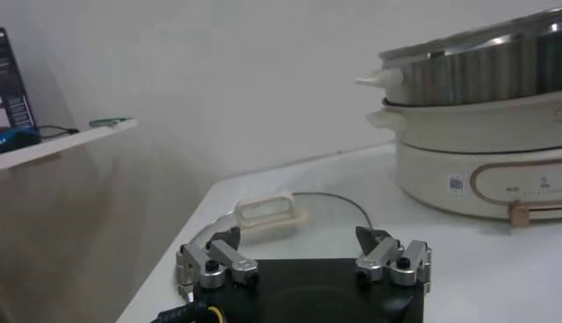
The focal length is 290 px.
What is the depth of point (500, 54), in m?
0.28
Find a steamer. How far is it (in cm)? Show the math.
Pixel: (479, 132)
Edges: (456, 34), (500, 219)
Apparent size = √((500 − 456)² + (219 − 34)²) = 190 px
Physical size ≈ 21.2 cm
Distance from the camera = focal length × physical size / apparent size = 290 × 21.2 / 190 = 32.4 cm
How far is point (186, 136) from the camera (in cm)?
75.6
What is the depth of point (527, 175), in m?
0.30
